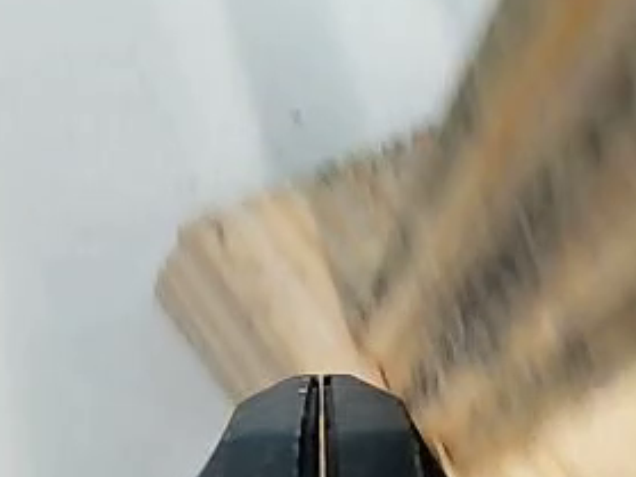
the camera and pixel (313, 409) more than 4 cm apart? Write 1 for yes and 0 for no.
1
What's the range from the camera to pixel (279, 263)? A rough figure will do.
13 cm
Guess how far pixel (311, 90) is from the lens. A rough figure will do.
20 cm
